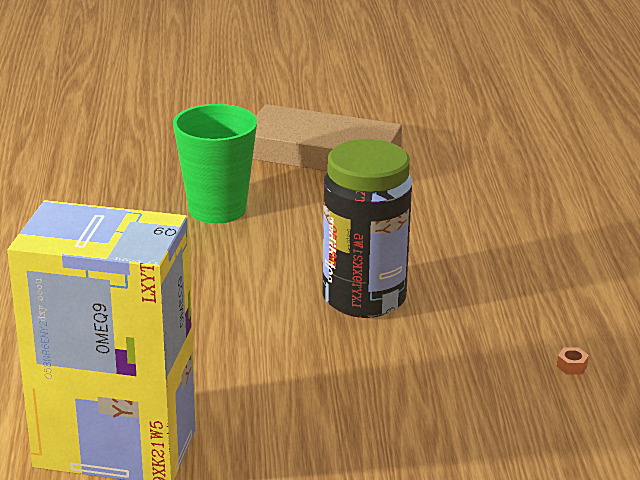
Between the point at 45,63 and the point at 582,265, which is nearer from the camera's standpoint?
the point at 582,265

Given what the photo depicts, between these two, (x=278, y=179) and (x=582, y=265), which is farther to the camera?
(x=278, y=179)

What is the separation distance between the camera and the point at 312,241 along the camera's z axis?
1.175 metres

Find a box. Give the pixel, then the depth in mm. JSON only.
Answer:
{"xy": [312, 135], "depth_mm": 1290}

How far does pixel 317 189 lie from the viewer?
1.252 metres

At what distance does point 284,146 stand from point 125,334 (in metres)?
0.459

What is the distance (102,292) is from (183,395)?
107 millimetres

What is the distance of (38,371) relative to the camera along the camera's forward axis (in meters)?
0.881

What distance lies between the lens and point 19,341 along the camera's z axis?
872 millimetres

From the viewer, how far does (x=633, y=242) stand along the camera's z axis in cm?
118.0

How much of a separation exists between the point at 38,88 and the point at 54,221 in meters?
0.591

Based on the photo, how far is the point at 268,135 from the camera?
1.289 m

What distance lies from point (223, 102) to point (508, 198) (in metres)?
0.321

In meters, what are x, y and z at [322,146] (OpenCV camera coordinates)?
(0.002, -0.083, 1.271)

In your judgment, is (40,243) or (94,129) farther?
(94,129)

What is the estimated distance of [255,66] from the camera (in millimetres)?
1482

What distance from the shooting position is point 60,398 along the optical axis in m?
0.889

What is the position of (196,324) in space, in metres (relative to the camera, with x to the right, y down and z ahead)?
(-0.092, 0.063, 1.068)
